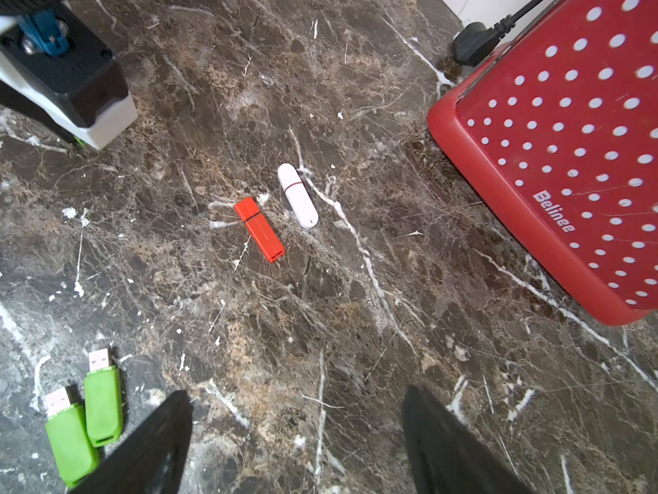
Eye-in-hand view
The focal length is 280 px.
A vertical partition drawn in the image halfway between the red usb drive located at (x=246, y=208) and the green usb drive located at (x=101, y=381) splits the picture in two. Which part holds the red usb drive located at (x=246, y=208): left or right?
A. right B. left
A
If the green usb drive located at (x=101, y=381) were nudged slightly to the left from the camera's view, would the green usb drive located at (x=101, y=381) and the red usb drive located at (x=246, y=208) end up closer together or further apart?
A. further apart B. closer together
A
